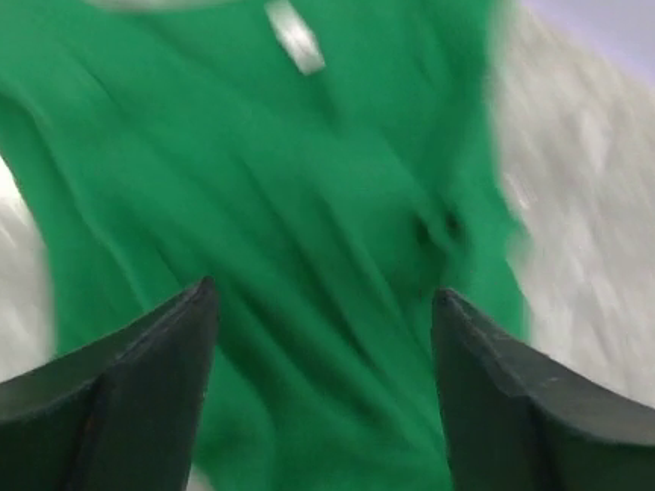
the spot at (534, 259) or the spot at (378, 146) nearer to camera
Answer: The spot at (378, 146)
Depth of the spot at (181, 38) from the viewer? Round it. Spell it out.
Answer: Ten inches
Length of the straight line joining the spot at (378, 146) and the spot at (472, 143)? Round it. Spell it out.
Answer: Two inches
